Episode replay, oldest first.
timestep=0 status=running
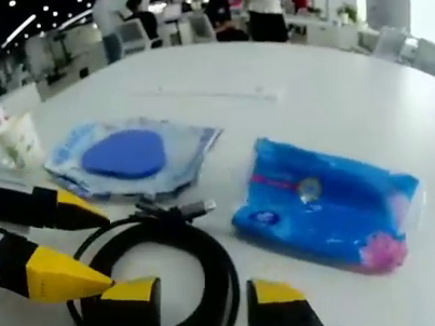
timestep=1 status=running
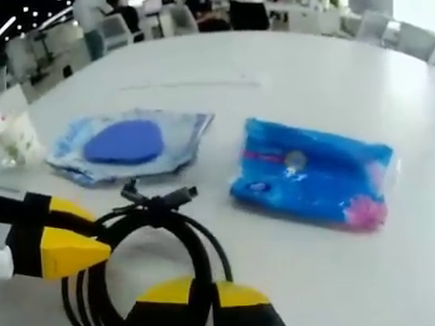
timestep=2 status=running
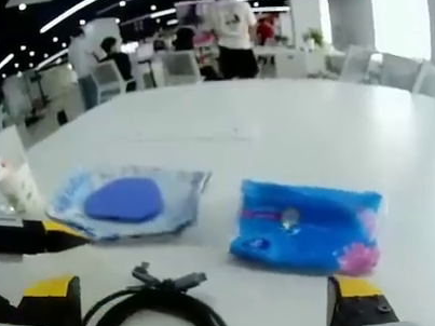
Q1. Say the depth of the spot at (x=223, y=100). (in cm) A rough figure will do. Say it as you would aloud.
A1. Sixty-four centimetres

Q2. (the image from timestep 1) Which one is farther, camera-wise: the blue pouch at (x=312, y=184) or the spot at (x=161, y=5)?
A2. The spot at (x=161, y=5)

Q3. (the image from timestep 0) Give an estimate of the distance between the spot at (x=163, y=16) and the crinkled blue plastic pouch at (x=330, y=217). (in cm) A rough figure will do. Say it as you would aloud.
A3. Three hundred seventy-three centimetres

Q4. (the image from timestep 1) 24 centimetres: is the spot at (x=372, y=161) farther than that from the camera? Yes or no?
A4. No

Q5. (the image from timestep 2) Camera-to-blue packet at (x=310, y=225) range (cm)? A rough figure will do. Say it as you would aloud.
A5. Nineteen centimetres

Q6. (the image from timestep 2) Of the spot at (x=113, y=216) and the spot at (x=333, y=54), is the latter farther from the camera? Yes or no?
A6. Yes

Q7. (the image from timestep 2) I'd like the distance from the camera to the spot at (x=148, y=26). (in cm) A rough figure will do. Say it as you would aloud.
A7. Two hundred eighty-eight centimetres

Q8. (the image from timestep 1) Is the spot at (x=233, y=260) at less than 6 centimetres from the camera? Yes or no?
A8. No

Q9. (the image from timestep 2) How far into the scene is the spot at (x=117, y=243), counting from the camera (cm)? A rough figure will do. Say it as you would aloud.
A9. Twenty-one centimetres

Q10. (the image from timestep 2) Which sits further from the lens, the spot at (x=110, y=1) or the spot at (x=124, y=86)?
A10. The spot at (x=110, y=1)

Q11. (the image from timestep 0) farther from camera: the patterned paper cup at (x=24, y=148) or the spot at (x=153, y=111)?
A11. The spot at (x=153, y=111)

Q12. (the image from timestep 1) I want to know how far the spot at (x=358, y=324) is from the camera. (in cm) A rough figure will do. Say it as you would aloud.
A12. Ten centimetres

